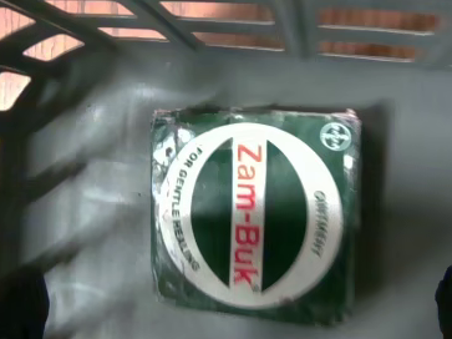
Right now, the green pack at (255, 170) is 0.04 meters from the gripper tips.
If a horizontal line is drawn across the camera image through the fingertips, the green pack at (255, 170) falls above it.
